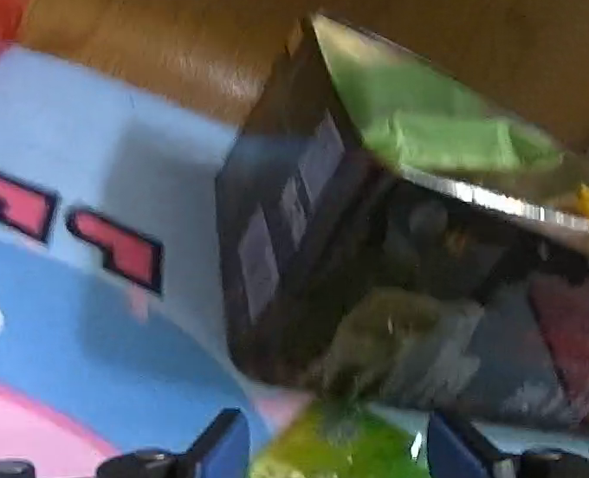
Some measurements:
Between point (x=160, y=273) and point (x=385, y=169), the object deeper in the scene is point (x=160, y=273).
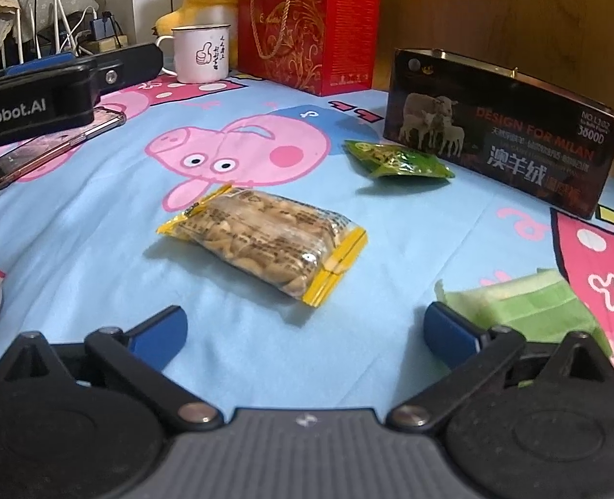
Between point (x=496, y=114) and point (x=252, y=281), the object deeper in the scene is point (x=496, y=114).
